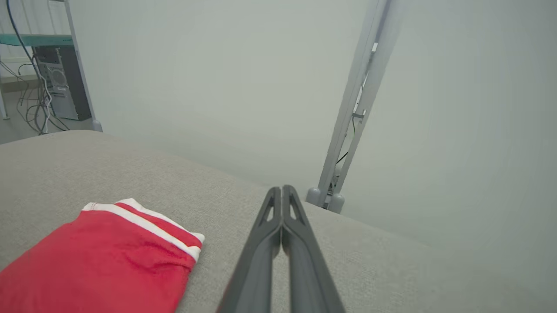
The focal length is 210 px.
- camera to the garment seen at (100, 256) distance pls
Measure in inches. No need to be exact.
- I'd say 8 inches.
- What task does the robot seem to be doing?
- Probably handling or folding a piece of clothing
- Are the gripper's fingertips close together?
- Yes, they are.
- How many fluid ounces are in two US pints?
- 32 fluid ounces
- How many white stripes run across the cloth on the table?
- Two
